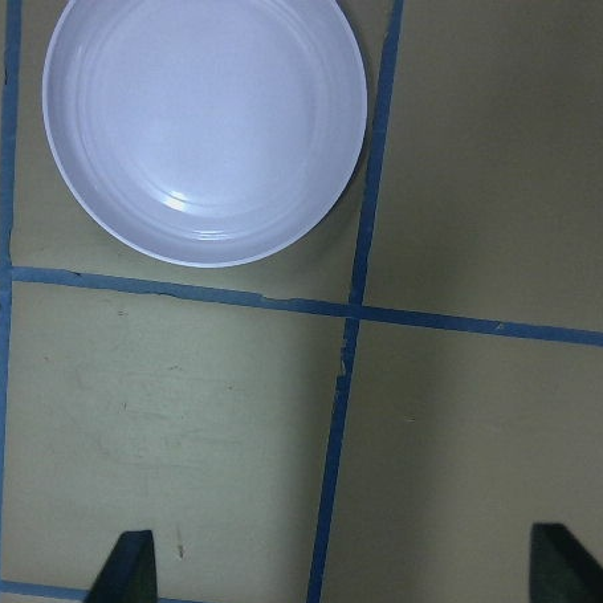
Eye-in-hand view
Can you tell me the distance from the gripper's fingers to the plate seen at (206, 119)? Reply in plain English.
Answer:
Something like 0.316 metres.
